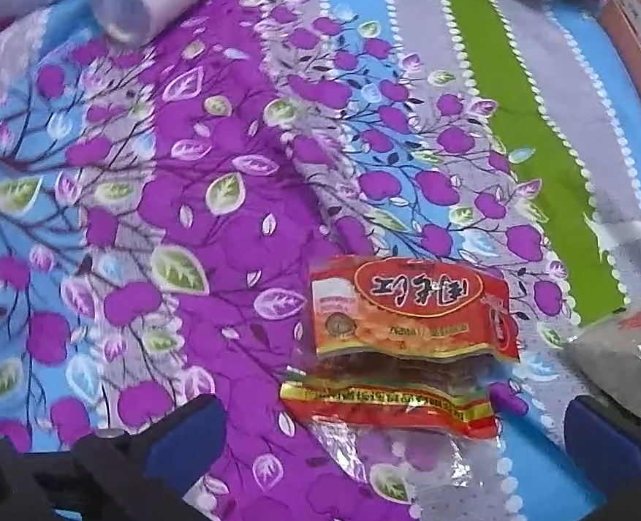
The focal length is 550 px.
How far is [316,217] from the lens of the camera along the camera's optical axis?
267 millimetres

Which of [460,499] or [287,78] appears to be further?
[287,78]

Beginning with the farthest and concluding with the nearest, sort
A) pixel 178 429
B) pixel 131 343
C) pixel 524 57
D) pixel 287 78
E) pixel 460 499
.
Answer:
1. pixel 524 57
2. pixel 287 78
3. pixel 131 343
4. pixel 460 499
5. pixel 178 429

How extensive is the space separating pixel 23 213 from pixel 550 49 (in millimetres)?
379

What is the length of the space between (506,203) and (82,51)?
0.28m

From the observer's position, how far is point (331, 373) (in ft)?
0.74

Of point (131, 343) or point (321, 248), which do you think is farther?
point (321, 248)

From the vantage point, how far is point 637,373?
0.706ft

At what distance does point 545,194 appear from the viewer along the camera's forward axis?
0.967 ft

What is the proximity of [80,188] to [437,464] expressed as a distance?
8.33 inches

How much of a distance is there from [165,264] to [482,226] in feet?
0.53

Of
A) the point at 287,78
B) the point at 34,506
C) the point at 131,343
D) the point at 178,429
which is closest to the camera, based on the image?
the point at 34,506

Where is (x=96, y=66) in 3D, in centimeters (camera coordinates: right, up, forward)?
(-14.7, 12.3, 31.8)

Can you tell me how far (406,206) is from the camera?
0.924 ft

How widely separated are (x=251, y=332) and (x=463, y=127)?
0.18m

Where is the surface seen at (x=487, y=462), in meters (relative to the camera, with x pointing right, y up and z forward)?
(0.069, -0.086, 0.214)

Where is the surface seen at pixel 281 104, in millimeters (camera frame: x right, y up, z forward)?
(-22, 83, 284)

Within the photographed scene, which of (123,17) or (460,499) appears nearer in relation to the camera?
(460,499)

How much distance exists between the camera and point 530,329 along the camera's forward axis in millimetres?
243

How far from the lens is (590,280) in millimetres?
268

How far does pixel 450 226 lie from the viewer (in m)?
0.28

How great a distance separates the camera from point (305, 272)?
0.819 feet

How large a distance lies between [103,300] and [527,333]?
19.8 centimetres
